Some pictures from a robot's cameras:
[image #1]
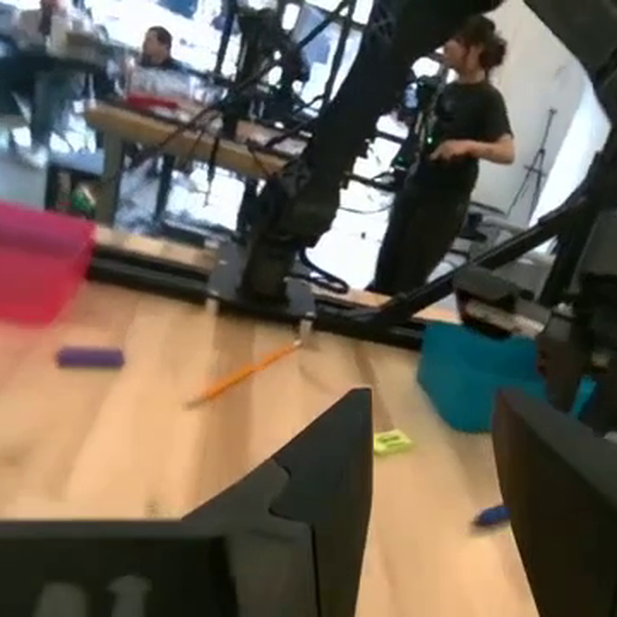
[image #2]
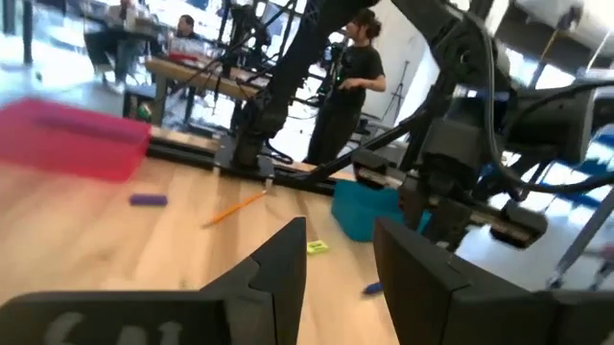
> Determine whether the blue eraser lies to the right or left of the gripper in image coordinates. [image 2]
Left
